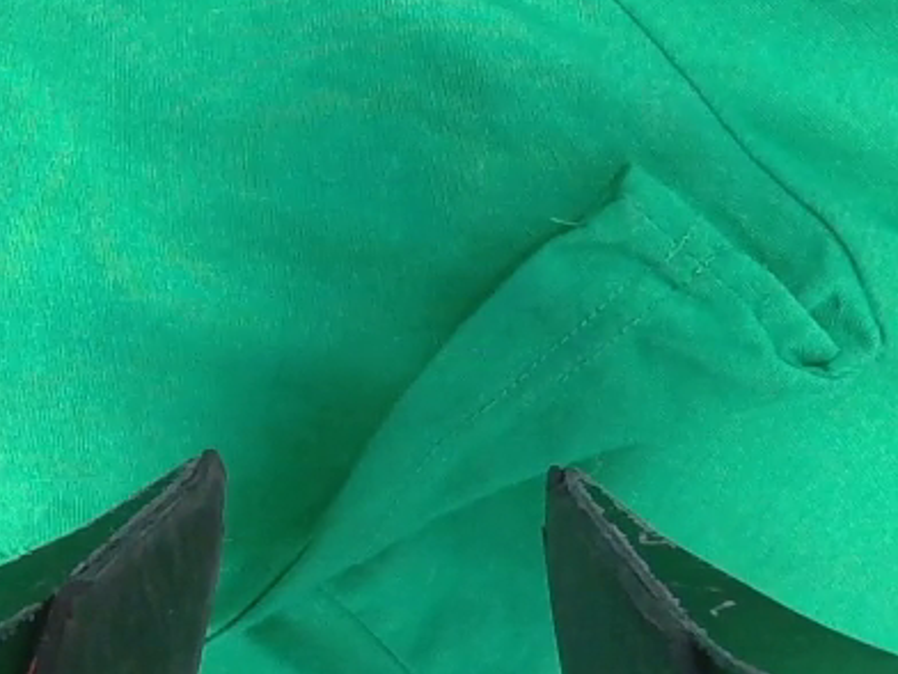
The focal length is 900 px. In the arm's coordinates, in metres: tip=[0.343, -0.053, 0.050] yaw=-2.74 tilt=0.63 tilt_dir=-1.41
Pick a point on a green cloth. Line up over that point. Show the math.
Green cloth: pixel (408, 166)
Where the gripper would land: (362, 423)
Offset right in the picture ~ 0.009 m
Offset up in the picture ~ 0.050 m
Picture right, in the arm's axes = (cos(yaw), sin(yaw)) = (cos(-2.74), sin(-2.74)) = (-0.920, -0.391)
Picture up, in the arm's axes = (-sin(yaw), cos(yaw)) = (0.391, -0.920)
Move = offset right * picture right + offset up * picture up = 0.009 * (-0.920, -0.391) + 0.050 * (0.391, -0.920) = (0.011, -0.050) m
Goal = tip + move = (0.343, -0.053) + (0.011, -0.050) = (0.354, -0.103) m
Length of the move = sqrt(0.011**2 + (-0.050)**2) = 0.051 m
Lined up already (within 0.02 m)? 0.051 >= 0.02, so no
